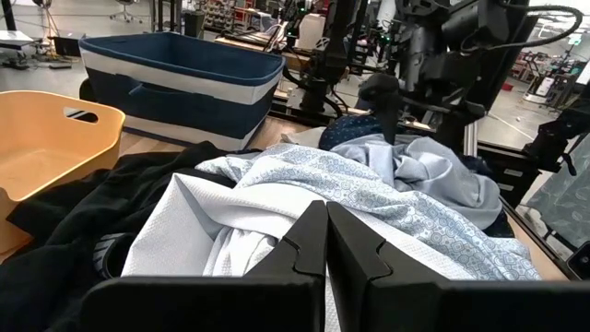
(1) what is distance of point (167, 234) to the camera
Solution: 20.6 cm.
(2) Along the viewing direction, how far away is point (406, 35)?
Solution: 50.2 cm.
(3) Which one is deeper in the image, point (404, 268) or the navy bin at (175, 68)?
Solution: The navy bin at (175, 68).
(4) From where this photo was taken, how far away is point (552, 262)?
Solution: 42.0 cm.
